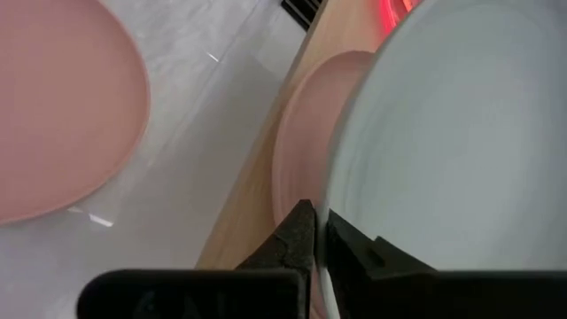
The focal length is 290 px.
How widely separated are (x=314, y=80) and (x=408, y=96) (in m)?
0.070

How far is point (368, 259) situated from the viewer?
6.3 centimetres

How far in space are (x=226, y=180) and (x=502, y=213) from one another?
0.227m

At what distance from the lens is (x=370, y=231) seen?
4.89 inches

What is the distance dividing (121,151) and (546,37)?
0.879ft

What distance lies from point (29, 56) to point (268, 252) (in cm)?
25.4

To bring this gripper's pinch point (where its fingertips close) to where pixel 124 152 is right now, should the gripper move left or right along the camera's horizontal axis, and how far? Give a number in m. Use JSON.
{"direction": "left", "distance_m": 0.134}

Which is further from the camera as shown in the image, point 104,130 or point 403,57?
point 104,130

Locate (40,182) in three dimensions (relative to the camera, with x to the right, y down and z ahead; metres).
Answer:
(-0.169, 0.014, 0.196)

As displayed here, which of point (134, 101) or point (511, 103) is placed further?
point (134, 101)

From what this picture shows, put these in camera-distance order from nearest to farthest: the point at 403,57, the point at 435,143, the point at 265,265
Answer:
the point at 265,265
the point at 403,57
the point at 435,143

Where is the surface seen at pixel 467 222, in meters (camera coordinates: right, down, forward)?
(0.096, 0.032, 0.150)

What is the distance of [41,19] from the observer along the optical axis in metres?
0.215

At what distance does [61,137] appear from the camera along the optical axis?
211 mm

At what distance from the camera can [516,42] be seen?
0.129 m

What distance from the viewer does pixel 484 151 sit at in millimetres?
144

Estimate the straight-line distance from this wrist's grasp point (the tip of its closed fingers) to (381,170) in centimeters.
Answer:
3.6

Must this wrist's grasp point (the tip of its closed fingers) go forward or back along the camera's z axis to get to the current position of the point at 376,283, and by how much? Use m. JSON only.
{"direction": "back", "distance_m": 0.056}

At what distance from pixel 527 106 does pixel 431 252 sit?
0.295 ft

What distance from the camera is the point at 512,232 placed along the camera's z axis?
16.0 cm

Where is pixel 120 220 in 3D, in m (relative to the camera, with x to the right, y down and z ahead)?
(-0.133, 0.047, 0.230)

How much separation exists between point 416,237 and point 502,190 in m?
0.061

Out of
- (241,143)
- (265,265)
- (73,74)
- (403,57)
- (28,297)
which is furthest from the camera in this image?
(241,143)

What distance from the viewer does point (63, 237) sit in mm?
206

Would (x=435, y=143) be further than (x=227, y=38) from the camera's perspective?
No

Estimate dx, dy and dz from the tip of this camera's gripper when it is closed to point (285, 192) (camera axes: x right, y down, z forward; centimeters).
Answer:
(-1.0, -0.3, 3.8)

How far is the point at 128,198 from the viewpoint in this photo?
23.7 centimetres
